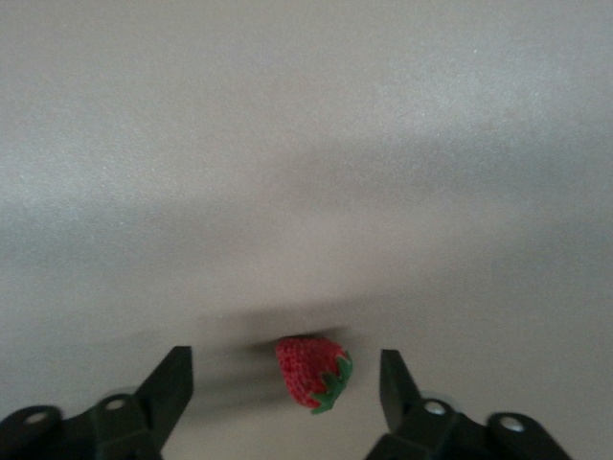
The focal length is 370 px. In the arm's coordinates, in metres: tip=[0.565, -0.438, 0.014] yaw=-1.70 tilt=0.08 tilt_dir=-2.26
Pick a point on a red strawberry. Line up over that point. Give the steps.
Red strawberry: pixel (316, 364)
Spot straight below the gripper: (286, 374)
Gap right in the image ≈ 0.013 m
Gap up in the image ≈ 0.005 m
Image right, in the arm's axes = (cos(yaw), sin(yaw)) = (cos(-1.70), sin(-1.70)) = (-0.129, -0.992)
Image up, in the arm's axes = (-sin(yaw), cos(yaw)) = (0.992, -0.129)
Move = gap right × image right + gap up × image up = 0.013 × (-0.129, -0.992) + 0.005 × (0.992, -0.129) = (0.003, -0.014) m
New position = tip + move = (0.565, -0.438) + (0.003, -0.014) = (0.568, -0.452) m
Distance to move = √(0.003² + (-0.014)²) = 0.014 m
Already lined up (within 0.02 m)? 0.014 < 0.02, so yes
